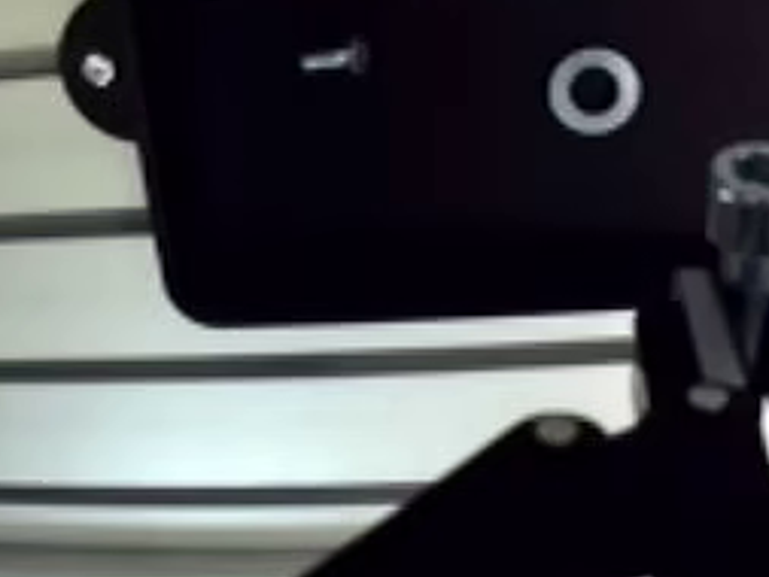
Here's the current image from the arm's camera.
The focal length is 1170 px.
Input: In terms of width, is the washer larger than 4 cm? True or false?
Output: False
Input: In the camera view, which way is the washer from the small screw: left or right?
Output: Right
